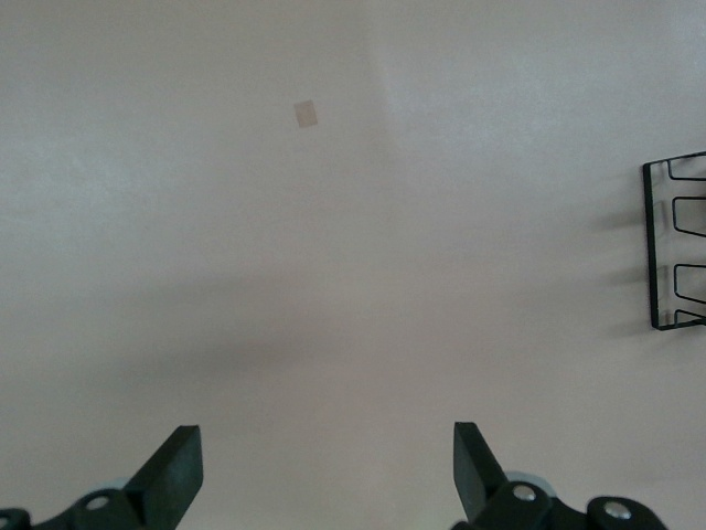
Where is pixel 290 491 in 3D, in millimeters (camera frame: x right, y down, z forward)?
(-97, 328, 628)

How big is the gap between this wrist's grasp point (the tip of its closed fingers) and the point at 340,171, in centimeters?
42.1

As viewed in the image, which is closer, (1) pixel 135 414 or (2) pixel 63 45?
(2) pixel 63 45

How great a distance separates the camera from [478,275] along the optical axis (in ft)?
1.861

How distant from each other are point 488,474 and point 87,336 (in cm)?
61.8

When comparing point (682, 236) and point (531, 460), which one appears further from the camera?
point (531, 460)

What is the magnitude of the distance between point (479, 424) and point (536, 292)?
20.6cm

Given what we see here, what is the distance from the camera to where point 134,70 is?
20.36 inches

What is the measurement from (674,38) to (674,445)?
55.0 cm

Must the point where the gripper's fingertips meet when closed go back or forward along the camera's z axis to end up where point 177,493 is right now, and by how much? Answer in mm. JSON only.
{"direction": "back", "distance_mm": 34}

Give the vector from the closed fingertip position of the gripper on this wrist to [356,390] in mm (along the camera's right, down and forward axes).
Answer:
(11, 106, 433)

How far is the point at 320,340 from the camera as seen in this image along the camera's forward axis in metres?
0.584

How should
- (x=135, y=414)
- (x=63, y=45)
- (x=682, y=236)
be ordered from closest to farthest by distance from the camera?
(x=63, y=45)
(x=682, y=236)
(x=135, y=414)

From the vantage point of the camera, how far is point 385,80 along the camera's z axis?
0.521m

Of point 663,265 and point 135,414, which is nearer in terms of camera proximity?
point 663,265

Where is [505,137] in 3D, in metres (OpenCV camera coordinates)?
(0.187, -0.166, 0.534)

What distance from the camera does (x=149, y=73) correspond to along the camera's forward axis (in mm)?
518

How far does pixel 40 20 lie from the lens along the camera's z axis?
0.507 metres

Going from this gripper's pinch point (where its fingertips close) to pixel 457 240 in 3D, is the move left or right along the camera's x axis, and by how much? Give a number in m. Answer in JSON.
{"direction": "right", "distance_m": 0.142}

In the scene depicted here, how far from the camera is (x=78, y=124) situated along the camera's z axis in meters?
0.529

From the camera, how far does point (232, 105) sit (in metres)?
0.526

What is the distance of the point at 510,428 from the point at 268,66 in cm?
58.4

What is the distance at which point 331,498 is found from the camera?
2.067ft

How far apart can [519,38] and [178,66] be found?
0.415 m

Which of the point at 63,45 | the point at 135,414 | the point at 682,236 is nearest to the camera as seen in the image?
the point at 63,45

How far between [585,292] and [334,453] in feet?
1.361

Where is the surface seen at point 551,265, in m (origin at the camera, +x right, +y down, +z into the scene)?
(0.258, -0.006, 0.565)
